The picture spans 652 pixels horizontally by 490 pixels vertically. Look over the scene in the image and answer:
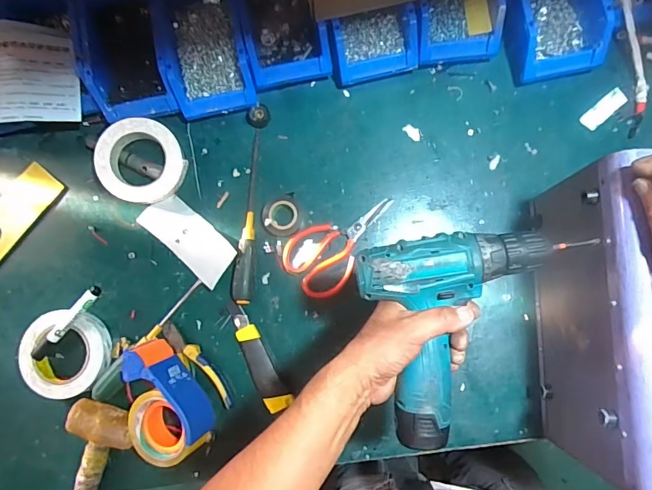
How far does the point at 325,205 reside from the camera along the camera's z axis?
25.97 inches

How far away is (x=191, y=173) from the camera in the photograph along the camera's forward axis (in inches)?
26.88

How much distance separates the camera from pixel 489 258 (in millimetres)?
408

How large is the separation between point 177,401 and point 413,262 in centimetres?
36.3

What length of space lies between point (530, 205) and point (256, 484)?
19.82 inches

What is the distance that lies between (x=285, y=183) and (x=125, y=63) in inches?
11.48

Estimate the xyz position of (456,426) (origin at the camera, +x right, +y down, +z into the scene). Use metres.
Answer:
(0.179, 0.249, 0.610)

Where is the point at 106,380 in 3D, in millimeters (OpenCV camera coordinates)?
(-306, 188, 618)

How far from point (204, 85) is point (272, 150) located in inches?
5.34

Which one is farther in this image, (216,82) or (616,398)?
(216,82)

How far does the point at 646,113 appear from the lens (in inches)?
25.33

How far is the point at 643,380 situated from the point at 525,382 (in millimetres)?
233

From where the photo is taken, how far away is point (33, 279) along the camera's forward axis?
673 millimetres

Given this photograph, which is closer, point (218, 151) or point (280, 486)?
point (280, 486)

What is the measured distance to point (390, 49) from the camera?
25.43 inches

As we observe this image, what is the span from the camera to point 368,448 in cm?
61.7

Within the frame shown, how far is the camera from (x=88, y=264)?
26.53 inches

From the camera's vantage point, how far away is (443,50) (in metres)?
0.637

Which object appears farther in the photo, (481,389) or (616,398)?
(481,389)

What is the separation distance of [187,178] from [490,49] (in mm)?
484

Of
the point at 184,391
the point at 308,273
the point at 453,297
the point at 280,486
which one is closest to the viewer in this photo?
the point at 280,486

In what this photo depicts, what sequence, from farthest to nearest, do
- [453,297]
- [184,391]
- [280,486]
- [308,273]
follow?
[308,273] > [184,391] > [453,297] > [280,486]

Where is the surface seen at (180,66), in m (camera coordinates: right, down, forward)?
(-0.212, -0.259, 0.644)
